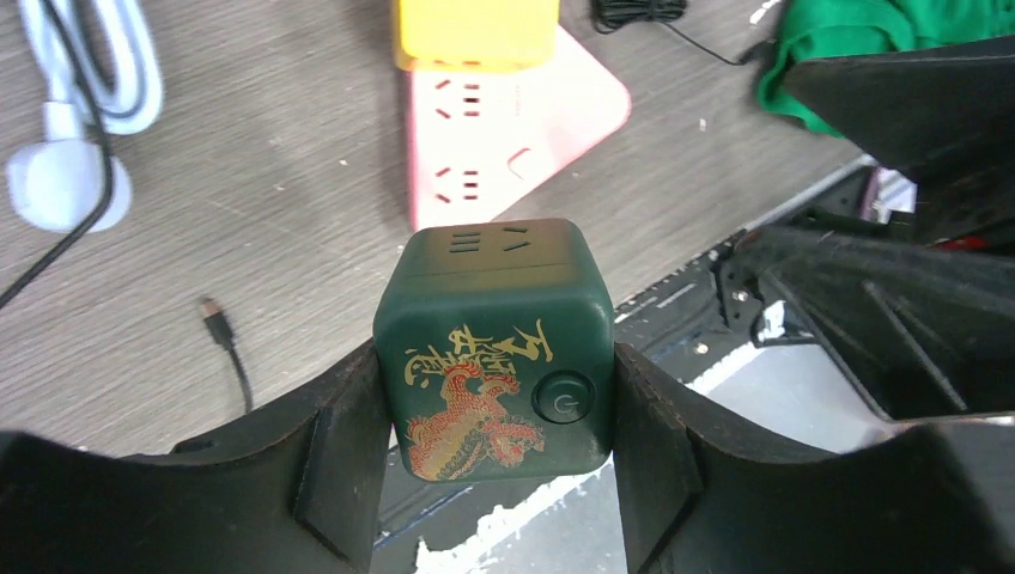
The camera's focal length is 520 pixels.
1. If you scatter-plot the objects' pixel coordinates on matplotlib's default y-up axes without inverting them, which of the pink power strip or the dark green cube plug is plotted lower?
The pink power strip.
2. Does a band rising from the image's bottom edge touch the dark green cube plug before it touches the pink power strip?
Yes.
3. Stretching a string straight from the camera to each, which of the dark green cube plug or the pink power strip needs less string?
The dark green cube plug.
